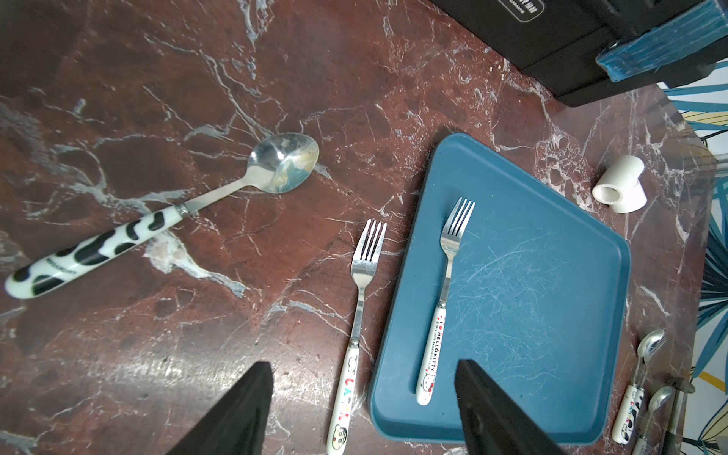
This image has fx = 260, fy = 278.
Which way should I slide the crop box to centre the blue tray @ 542,267, right or left?
right
Would turning the camera to the right make the blue tray @ 542,267 drift toward the edge of the frame?
no
